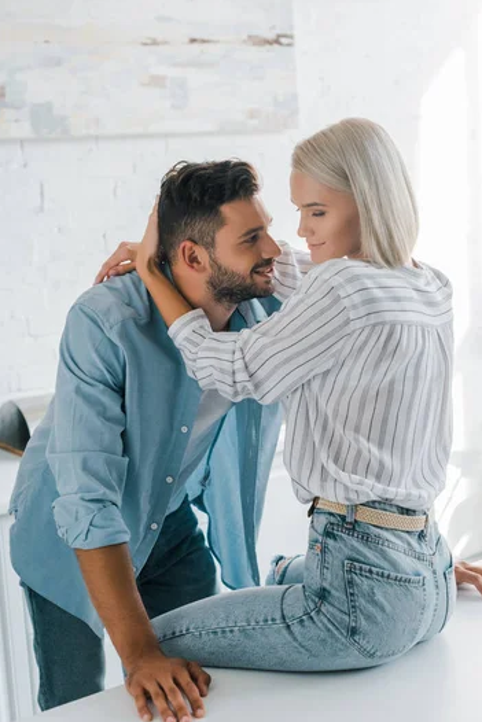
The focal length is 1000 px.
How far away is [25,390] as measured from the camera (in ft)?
9.01

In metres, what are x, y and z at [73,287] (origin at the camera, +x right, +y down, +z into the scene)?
(-0.47, -0.20, 2.79)

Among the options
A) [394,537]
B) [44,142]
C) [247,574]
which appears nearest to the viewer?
[394,537]

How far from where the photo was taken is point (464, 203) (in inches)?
143

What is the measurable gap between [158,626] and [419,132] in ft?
8.00

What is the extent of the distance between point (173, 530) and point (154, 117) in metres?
1.41

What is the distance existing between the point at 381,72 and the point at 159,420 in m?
2.11

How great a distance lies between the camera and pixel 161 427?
1.62 meters

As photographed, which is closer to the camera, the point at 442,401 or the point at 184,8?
the point at 442,401

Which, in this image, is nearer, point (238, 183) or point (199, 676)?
point (199, 676)

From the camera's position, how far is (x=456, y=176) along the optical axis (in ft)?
11.8

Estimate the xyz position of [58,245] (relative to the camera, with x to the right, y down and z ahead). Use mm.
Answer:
(-502, -319, 2748)

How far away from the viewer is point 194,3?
9.41 feet

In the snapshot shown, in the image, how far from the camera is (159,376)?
5.27 feet

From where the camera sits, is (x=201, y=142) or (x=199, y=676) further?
(x=201, y=142)

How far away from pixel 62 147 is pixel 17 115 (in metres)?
0.16

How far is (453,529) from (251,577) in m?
2.00

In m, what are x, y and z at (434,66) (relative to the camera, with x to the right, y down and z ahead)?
(0.68, -1.03, 3.48)

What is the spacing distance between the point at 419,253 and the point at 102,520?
2.31m

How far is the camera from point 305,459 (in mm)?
1383

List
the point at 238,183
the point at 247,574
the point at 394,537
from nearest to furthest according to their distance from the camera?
1. the point at 394,537
2. the point at 238,183
3. the point at 247,574

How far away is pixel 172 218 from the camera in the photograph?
1653 mm

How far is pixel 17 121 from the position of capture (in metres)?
2.60
